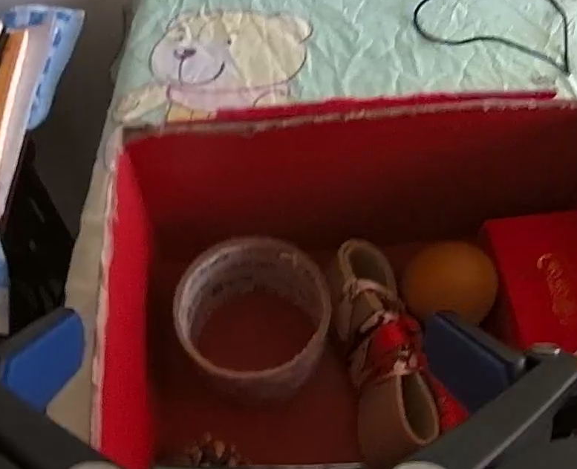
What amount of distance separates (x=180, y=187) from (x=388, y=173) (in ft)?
0.38

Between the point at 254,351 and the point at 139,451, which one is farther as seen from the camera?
the point at 254,351

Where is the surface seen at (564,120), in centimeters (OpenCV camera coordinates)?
(16.1, -6.3, 28.8)

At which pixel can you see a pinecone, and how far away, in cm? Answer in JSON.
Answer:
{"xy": [212, 453], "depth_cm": 25.6}

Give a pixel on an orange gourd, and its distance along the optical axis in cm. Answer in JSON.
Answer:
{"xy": [451, 282], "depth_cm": 30.8}

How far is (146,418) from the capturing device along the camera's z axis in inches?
10.50

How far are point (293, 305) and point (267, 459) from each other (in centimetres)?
10.2

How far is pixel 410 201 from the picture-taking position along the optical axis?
0.33 metres

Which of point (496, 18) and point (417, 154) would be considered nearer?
point (417, 154)

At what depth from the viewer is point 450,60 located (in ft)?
1.63

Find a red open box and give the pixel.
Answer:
[134,252]

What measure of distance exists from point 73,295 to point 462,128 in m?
0.27

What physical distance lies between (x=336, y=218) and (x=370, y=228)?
0.03 meters

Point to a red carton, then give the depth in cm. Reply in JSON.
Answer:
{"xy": [559, 282], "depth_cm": 31.3}

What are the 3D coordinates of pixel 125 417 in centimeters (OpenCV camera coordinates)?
(-6.9, 8.0, 22.4)

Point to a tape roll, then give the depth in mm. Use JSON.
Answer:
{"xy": [252, 320], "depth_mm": 348}

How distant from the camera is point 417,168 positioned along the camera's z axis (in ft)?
1.01

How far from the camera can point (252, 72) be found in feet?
1.59

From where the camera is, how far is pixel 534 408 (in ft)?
0.26

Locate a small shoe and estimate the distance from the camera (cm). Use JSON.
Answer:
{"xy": [381, 348], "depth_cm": 29.1}

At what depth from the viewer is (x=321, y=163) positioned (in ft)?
0.98

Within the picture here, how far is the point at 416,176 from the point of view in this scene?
0.31 meters
